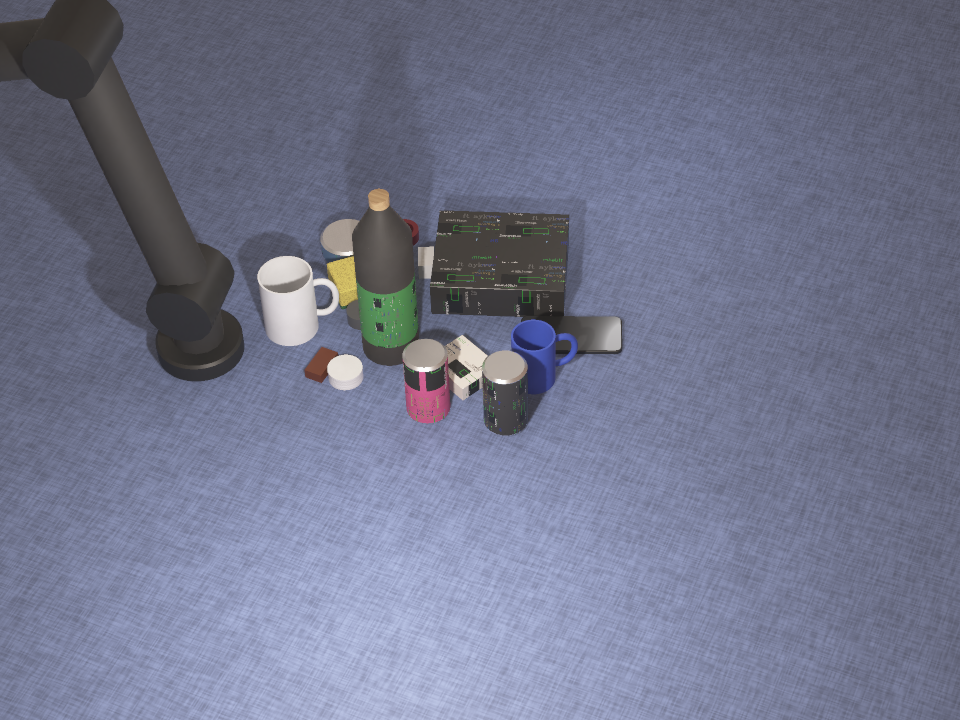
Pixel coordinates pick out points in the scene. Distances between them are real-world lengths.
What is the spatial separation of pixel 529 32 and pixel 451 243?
62.7cm

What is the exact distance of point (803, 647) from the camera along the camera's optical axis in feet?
8.938

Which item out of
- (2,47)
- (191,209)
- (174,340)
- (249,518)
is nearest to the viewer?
(2,47)

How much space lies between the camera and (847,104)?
348.9 centimetres

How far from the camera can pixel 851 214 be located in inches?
129.95

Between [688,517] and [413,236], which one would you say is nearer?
[688,517]

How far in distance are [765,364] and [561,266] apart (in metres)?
0.350

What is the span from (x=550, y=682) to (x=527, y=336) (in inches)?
22.94

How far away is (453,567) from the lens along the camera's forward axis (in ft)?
9.288

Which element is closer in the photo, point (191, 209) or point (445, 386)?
point (445, 386)

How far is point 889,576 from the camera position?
110.28 inches

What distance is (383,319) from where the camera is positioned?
9.917 ft

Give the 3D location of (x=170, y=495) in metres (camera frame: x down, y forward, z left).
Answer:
(0.196, 2.933, 0.448)

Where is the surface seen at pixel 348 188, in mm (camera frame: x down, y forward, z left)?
(-286, 3375, 219)

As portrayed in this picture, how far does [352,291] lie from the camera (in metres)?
3.160

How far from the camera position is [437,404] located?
2.984 metres

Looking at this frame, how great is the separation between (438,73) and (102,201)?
64.0 cm

